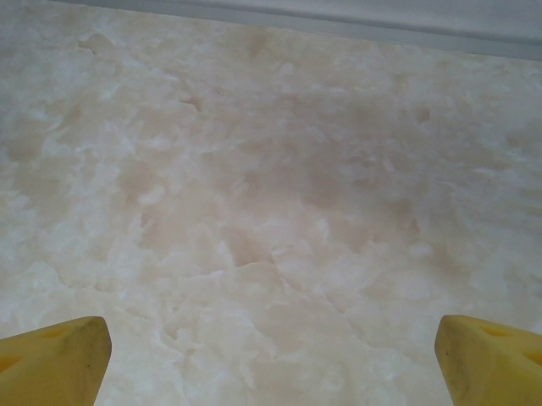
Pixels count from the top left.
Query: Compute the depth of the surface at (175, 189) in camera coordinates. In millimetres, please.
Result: about 309 mm
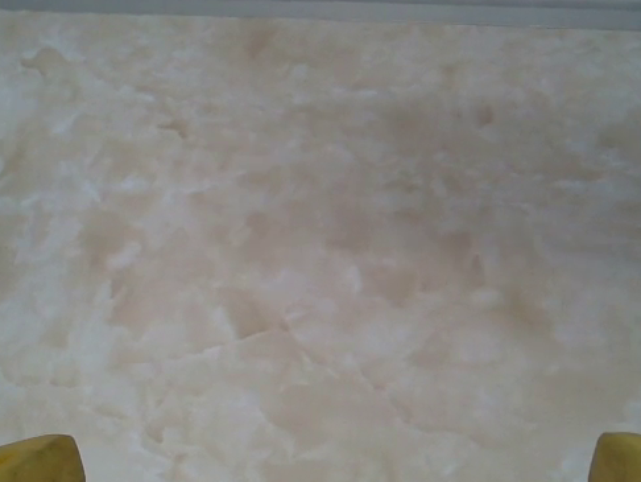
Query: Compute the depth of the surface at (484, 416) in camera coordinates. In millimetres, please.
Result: about 277 mm
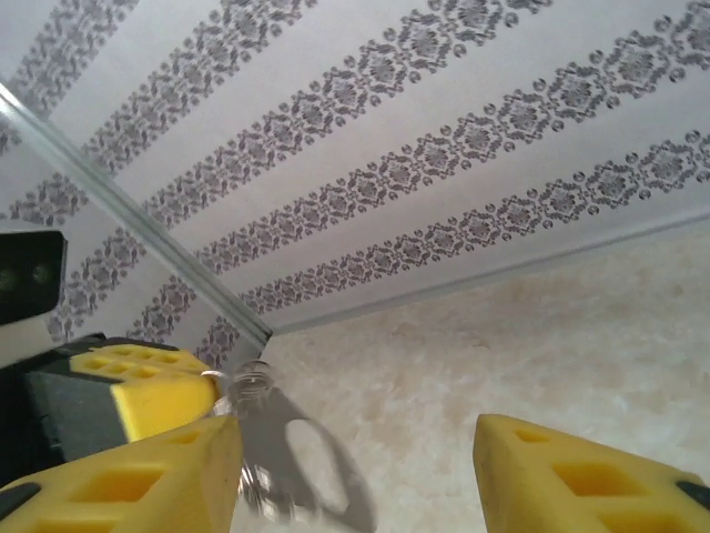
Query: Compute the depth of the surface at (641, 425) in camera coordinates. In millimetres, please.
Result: about 402 mm
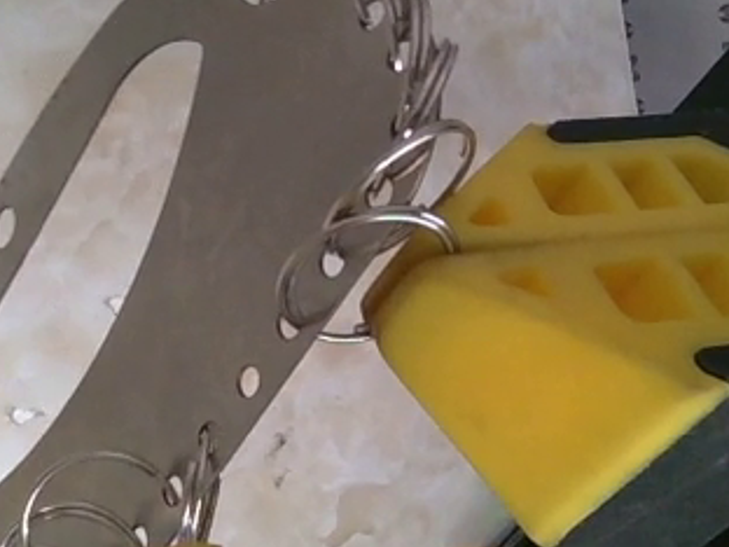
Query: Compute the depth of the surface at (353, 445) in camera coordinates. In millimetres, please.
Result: about 429 mm
